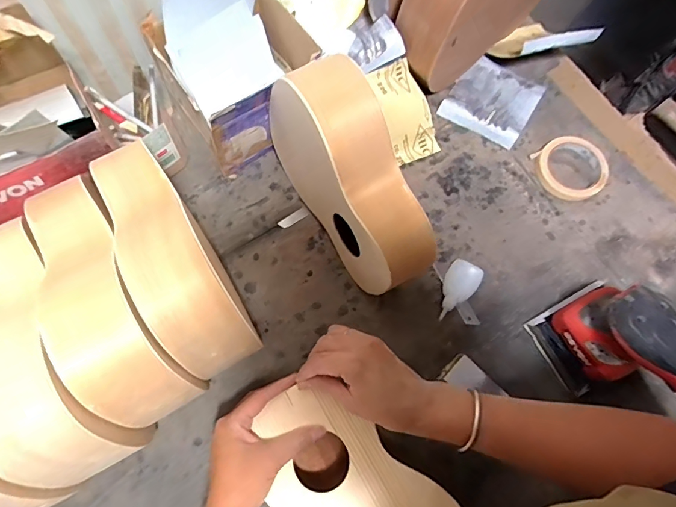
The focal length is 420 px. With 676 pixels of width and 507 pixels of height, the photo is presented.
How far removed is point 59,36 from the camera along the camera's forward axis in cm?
46.4

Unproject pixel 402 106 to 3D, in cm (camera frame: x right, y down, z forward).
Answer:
(9.0, -20.9, 60.3)

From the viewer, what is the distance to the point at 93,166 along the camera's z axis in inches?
17.00

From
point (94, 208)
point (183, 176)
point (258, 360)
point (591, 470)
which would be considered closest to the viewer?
point (591, 470)

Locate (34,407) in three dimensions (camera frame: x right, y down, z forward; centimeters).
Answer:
(-23.1, 11.6, 30.7)

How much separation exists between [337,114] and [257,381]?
12.96 inches

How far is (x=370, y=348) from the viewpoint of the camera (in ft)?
1.37

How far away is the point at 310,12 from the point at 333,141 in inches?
9.27

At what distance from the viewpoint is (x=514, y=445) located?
38.8 cm

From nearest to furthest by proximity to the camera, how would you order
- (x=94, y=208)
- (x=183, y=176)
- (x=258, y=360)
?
(x=94, y=208), (x=258, y=360), (x=183, y=176)

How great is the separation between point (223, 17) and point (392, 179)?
31.5 centimetres

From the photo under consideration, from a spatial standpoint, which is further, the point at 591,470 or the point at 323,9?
the point at 323,9

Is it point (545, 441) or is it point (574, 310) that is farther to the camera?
point (574, 310)

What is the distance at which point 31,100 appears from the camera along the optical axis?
17.54 inches

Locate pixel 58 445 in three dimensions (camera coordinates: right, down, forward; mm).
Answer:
(-223, 153, 324)

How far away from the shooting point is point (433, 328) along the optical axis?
55.8 centimetres

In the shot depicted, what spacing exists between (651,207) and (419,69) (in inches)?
15.43

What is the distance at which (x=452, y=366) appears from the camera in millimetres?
543

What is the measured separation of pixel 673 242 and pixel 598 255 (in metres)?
0.11

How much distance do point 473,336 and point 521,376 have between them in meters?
0.08

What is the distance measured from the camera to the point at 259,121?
0.54 m

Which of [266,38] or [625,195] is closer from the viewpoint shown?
[266,38]

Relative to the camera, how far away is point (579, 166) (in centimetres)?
65.9
